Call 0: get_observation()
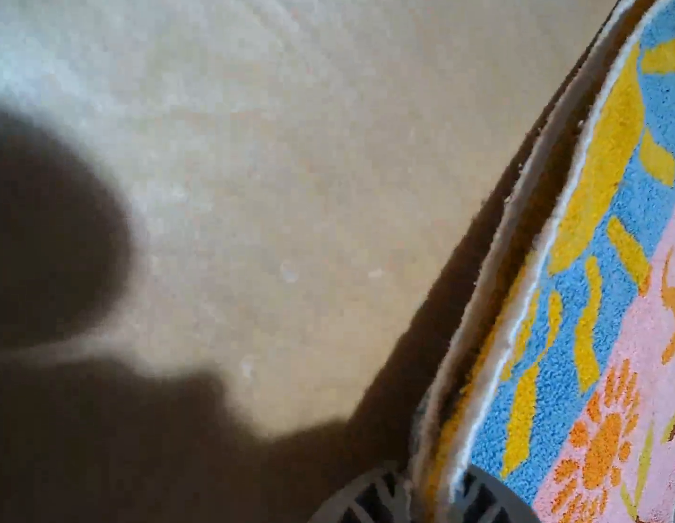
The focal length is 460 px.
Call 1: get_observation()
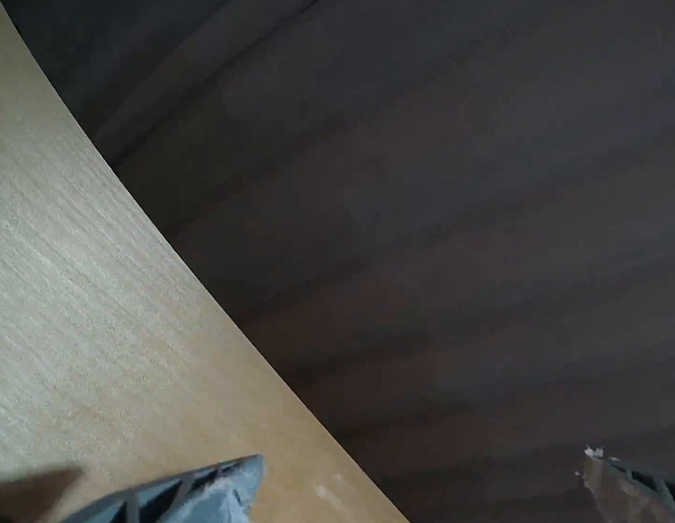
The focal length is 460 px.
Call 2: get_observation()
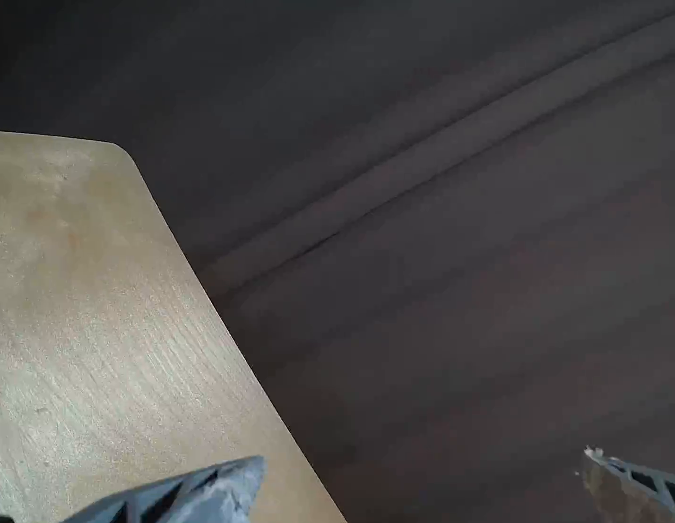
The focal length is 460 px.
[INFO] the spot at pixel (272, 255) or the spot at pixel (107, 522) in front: The spot at pixel (107, 522).
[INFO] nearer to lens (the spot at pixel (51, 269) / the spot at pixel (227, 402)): The spot at pixel (51, 269).
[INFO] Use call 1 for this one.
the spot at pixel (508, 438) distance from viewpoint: 39.8 inches.
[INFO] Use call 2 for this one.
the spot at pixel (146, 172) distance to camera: 41.1 inches.
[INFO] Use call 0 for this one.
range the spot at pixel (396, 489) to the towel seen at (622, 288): 5.7 inches.
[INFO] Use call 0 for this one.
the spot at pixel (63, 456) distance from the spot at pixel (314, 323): 2.1 inches.
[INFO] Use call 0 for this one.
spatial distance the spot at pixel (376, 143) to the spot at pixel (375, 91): 0.4 inches.
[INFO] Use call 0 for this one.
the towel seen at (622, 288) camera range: 7.2 inches.
